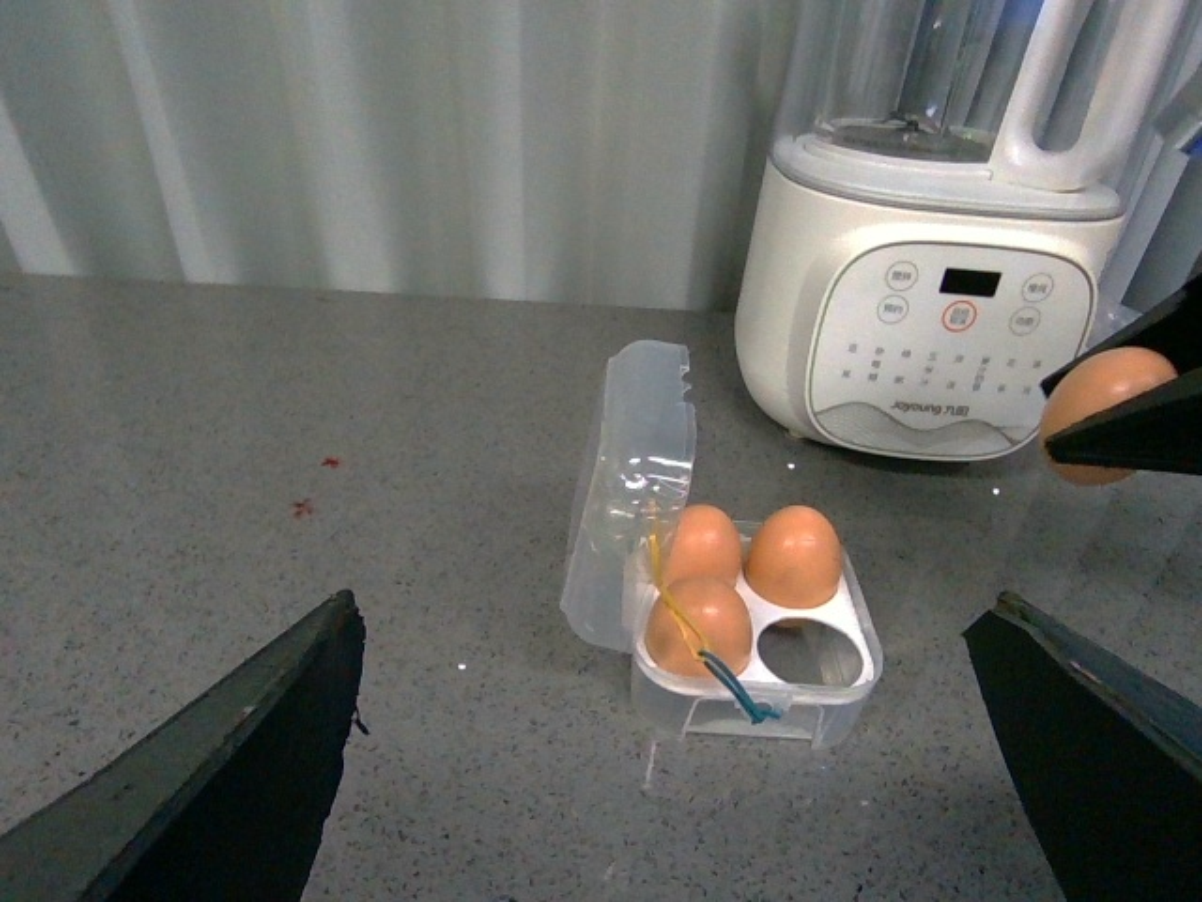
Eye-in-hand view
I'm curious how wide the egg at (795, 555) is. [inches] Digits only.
1.5
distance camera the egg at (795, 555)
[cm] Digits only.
31.7
